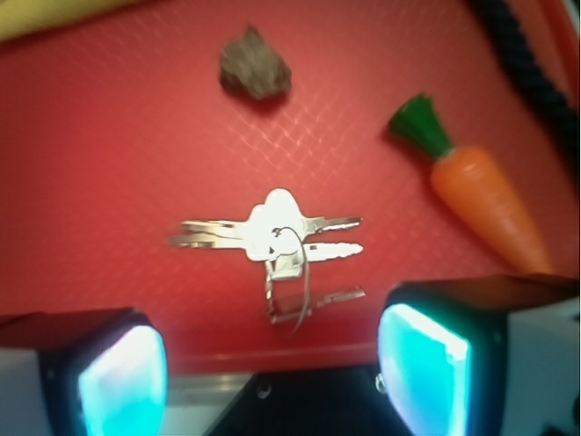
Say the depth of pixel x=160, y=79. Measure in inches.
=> 6.1 inches
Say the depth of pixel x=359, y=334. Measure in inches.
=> 5.8 inches
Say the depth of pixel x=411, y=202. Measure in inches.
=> 6.1 inches
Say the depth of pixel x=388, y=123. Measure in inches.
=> 5.7 inches
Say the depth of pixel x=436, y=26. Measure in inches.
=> 5.9 inches
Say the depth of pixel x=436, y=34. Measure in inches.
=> 5.9 inches
